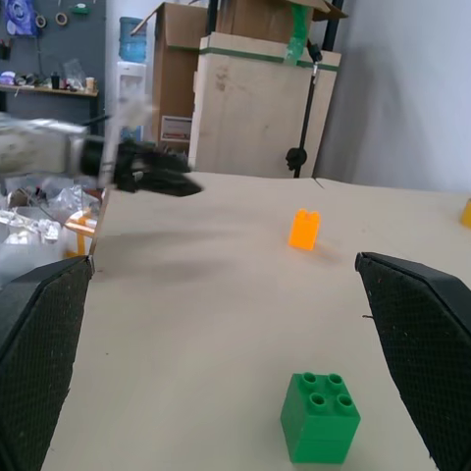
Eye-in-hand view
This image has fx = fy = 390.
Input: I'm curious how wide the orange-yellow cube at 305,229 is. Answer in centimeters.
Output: 3.4 cm
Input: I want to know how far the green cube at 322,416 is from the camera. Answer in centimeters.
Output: 20.5 cm
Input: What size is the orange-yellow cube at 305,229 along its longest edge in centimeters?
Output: 5.2 cm
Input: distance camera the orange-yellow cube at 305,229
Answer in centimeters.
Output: 50.3 cm
